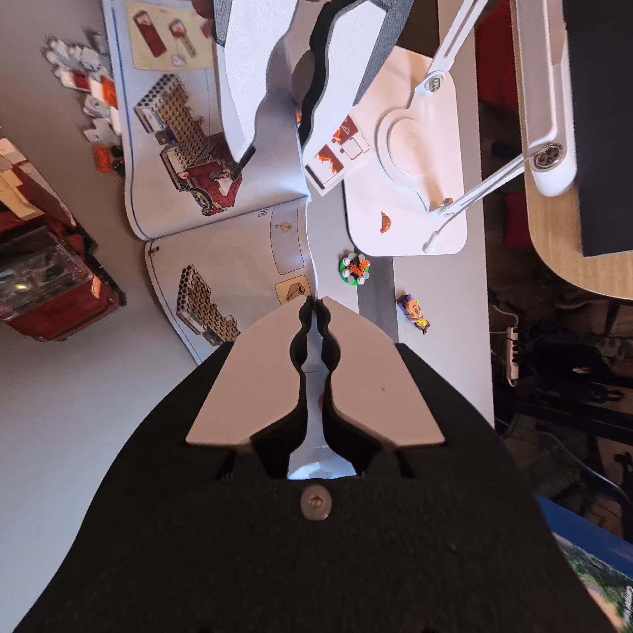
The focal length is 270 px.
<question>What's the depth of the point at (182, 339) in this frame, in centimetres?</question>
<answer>21cm.</answer>
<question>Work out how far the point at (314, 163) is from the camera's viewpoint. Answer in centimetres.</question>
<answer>25cm.</answer>
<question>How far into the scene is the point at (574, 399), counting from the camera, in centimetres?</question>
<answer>141cm.</answer>
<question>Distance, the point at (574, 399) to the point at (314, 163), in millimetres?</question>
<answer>1879mm.</answer>
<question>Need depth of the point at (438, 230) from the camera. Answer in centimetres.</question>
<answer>29cm.</answer>
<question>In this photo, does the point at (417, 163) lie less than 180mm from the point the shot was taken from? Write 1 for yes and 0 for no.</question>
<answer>0</answer>
